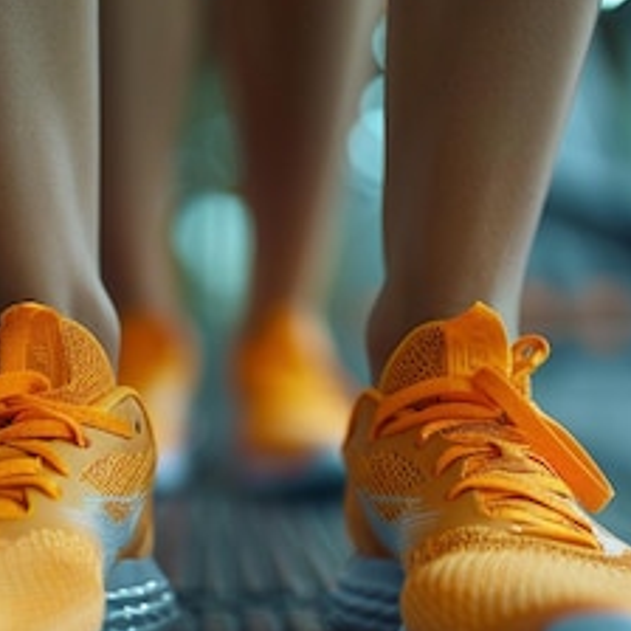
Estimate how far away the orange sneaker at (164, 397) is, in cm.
139.6
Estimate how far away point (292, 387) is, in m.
1.437
